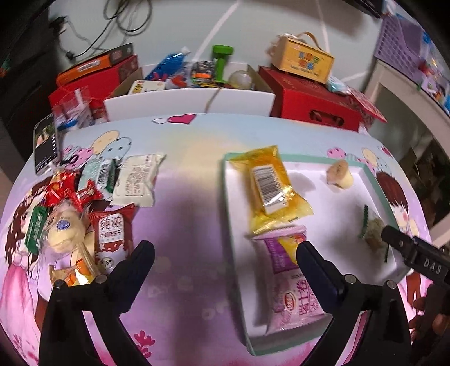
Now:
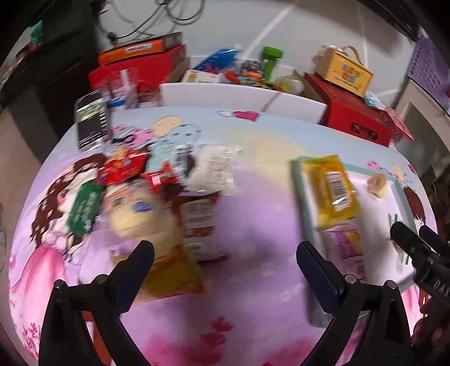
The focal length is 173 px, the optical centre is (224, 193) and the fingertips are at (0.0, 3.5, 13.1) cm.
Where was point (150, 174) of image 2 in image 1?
[75, 193]
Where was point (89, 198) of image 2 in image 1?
[37, 220]
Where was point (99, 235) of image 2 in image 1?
[47, 252]
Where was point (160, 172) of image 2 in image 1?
[84, 190]
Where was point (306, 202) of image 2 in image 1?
[228, 206]
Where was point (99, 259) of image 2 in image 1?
[47, 274]
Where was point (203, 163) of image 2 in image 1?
[125, 176]
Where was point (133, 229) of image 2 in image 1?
[60, 246]
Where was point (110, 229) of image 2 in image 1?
[49, 246]
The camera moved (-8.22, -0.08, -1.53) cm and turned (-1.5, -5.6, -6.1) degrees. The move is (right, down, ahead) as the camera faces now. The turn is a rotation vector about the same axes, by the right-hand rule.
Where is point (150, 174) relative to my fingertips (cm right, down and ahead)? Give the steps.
Same point in image 1: (75, 193)
Lens distortion: too large to triangulate
Depth by eye ≈ 18.9 cm
Right of the camera ≈ -8.6 cm
Down from the camera ≈ -2.3 cm
From the fingertips = (right, down, depth) - fingertips = (-8.6, -2.3, 18.9) - (0.0, 3.5, 13.1) = (-8.6, -5.8, 5.8) cm
Is that point where the fingertips would close? no
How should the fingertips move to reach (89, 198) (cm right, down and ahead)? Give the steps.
Same point in image 1: (37, 220)
Lens distortion: too large to triangulate
Depth by eye ≈ 17.4 cm
Right of the camera ≈ -17.5 cm
Down from the camera ≈ 0.7 cm
From the fingertips = (right, down, depth) - fingertips = (-17.5, 0.7, 17.4) - (0.0, 3.5, 13.1) = (-17.5, -2.8, 4.3) cm
Is that point where the fingertips would close? no
